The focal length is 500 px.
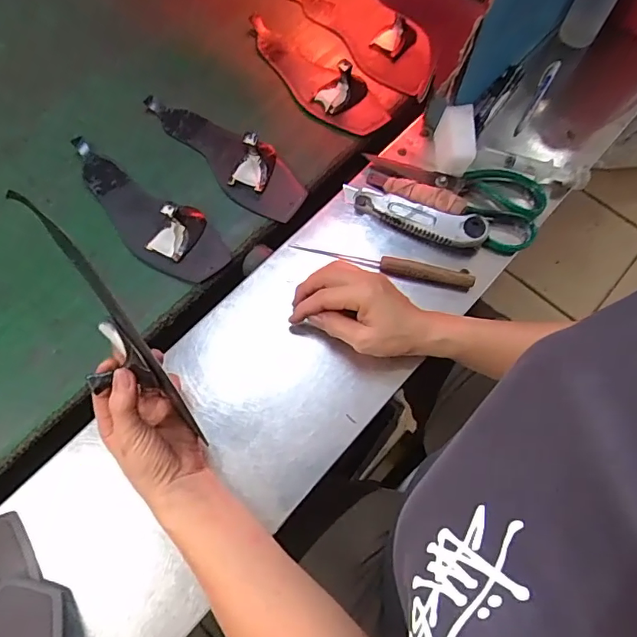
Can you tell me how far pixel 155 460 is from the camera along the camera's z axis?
41.1 cm

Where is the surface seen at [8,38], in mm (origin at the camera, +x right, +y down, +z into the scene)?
(-438, -396, 708)

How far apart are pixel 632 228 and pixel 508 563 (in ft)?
5.404

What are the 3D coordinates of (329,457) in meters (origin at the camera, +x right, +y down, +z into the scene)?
(0.010, 0.131, 0.472)

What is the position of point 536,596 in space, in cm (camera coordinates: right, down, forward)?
(9.1, 11.6, 20.9)

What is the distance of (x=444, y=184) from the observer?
0.575 metres

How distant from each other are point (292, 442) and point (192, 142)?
1.292 ft

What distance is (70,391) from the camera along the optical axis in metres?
0.507

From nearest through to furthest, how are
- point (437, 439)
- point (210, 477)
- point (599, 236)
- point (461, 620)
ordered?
point (461, 620) → point (210, 477) → point (437, 439) → point (599, 236)

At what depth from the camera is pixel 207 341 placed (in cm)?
51.4

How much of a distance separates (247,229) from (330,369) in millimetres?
196

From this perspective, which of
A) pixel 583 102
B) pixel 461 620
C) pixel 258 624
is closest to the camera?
pixel 461 620

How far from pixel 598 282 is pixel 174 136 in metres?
1.385

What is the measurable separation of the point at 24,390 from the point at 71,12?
0.559m

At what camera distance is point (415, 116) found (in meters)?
0.641

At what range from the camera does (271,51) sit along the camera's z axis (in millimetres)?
679

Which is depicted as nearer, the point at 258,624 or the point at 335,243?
the point at 258,624

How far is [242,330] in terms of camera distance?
0.518 metres

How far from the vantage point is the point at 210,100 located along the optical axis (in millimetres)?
650

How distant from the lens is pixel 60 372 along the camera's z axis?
0.512 m

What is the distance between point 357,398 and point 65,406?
293 mm

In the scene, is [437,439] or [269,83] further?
[269,83]

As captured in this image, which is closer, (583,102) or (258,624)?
(258,624)
